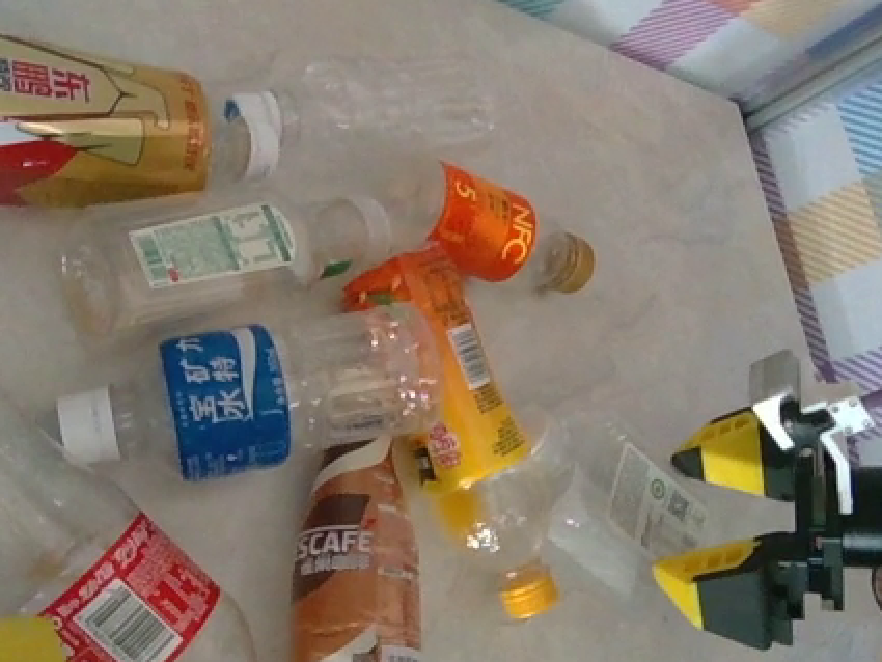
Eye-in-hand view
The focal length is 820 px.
the white cap at (x=88, y=430) along-axis offset from fingertips: 8.4 inches
the green-and-white label at (x=243, y=239) along-axis offset from fingertips: 11.2 inches
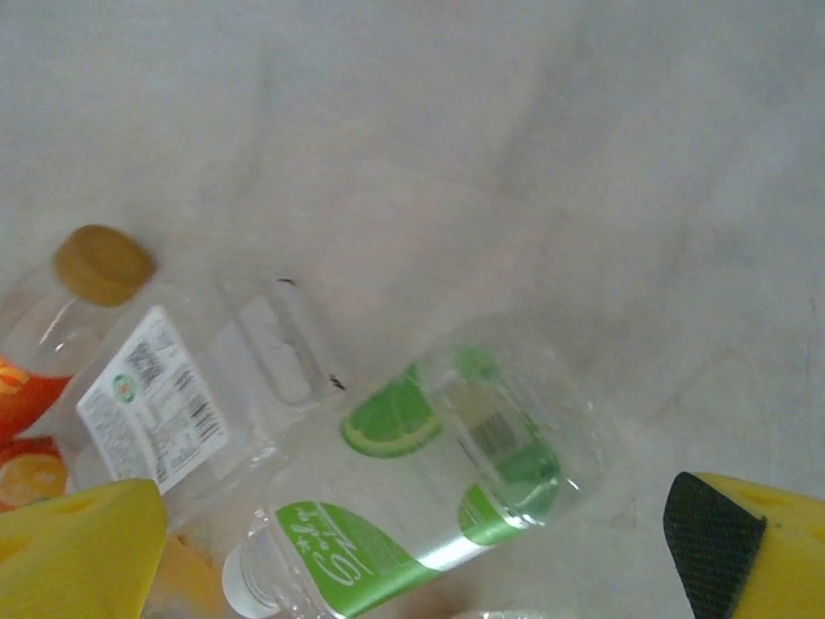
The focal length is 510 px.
the bottle at (x=480, y=444) along-axis offset from fingertips: 1.4 inches
the red label at (x=27, y=393) along-axis offset from fingertips: 6.2 inches
